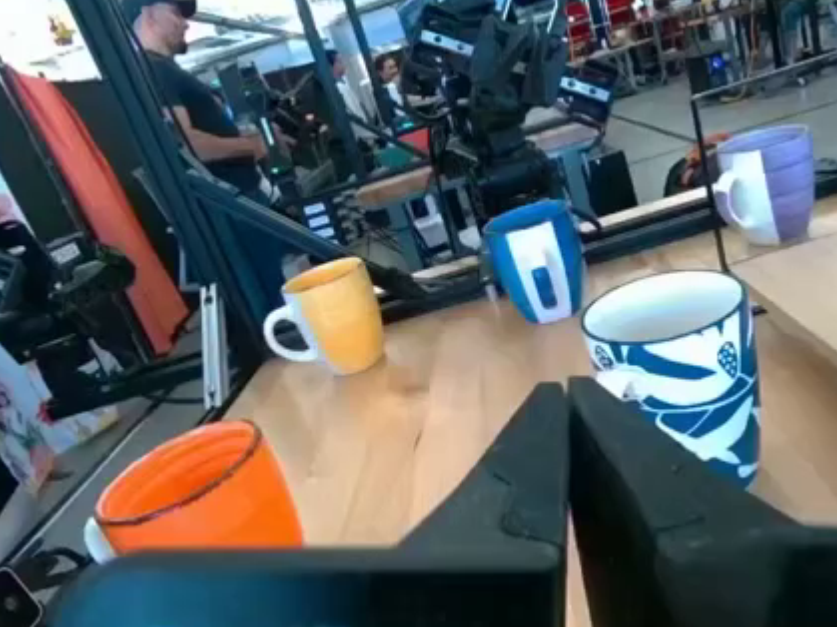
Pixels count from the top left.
**lateral delta fingertips to the white-and-blue mug located at (x=690, y=376)
Use mm. A rough figure will do.**
80 to the right

**Give me the range from the camera to the white-and-blue mug located at (x=690, y=376). Use mm. A rough figure will do. Digits only.**
301

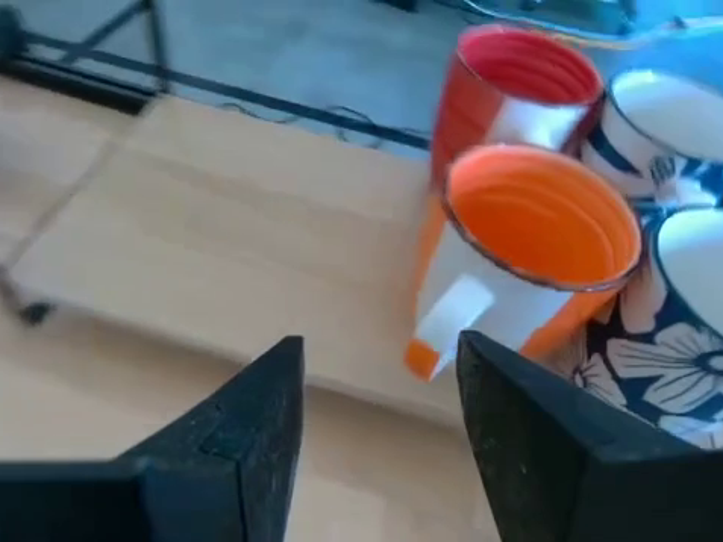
**lateral delta fingertips to the blue mug located at (x=675, y=137)
Use mm. A rough figure will do.**
161 to the right

**Give me the range from the camera to the blue mug located at (x=675, y=137). Use mm. A rough figure will do. Digits only.**
247

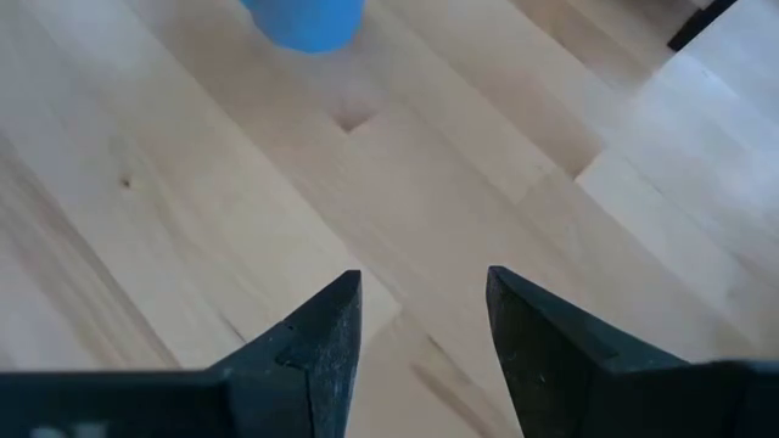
**lateral delta fingertips to the blue mug
Use mm. A rough figure will do.**
58 to the left

**Give me the range from the camera to the blue mug. Use mm. A rough figure will do. Digits only.**
239

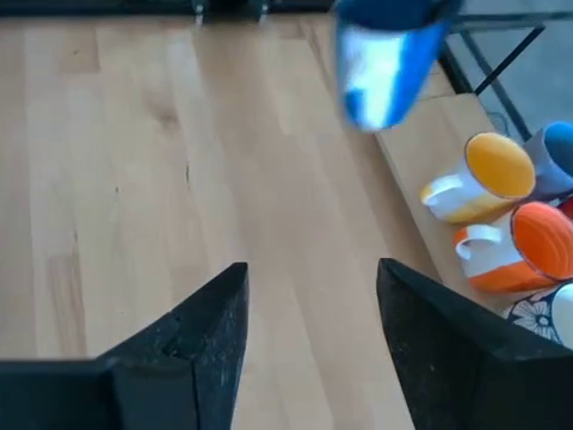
**lateral delta fingertips to the white handle located at (x=480, y=233)
Use mm. A rough figure will do.**
203 to the right

**Give me the range from the camera to the white handle located at (x=480, y=233). Use mm. A rough figure will do. Digits only.**
405

